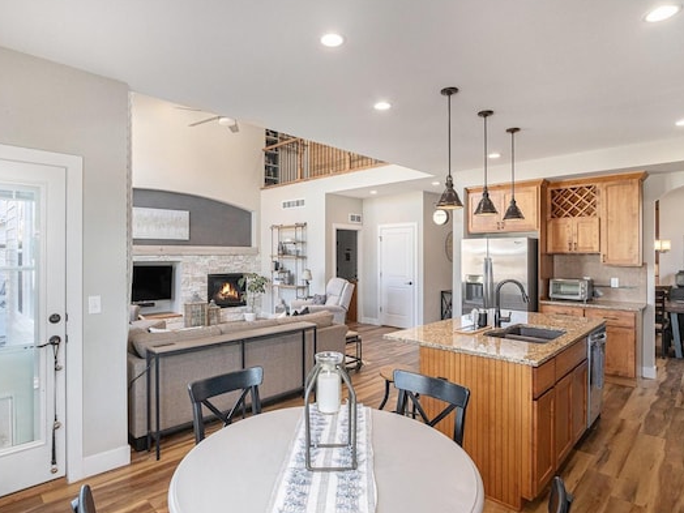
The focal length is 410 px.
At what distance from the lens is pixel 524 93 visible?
10.3 feet

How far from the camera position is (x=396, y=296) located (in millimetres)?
8371

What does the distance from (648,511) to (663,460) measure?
79cm

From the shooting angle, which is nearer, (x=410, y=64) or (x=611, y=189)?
(x=410, y=64)

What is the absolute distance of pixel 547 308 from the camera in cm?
533

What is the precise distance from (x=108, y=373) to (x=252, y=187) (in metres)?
6.91

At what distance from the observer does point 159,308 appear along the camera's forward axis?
835cm

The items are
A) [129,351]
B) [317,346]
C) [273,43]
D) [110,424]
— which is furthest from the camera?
[317,346]

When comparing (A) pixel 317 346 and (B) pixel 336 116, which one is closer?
(B) pixel 336 116

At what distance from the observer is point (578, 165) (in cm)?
499

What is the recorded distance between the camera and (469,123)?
3859mm

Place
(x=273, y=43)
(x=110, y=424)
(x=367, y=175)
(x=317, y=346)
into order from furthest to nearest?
(x=367, y=175) → (x=317, y=346) → (x=110, y=424) → (x=273, y=43)

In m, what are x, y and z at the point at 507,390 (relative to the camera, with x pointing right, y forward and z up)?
(0.98, 2.43, -0.80)

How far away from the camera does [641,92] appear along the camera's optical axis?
311 centimetres

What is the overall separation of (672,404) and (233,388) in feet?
14.4

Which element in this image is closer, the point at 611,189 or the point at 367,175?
the point at 611,189

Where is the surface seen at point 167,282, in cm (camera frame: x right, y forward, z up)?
(-363, 841, -55)

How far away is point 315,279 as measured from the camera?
27.1ft

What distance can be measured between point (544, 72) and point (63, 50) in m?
3.09

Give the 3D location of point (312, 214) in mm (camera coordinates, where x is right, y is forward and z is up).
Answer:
(-603, 8294, 851)

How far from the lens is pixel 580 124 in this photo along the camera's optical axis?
12.7 feet

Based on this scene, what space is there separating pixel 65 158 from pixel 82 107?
0.38 metres

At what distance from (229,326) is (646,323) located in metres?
4.96
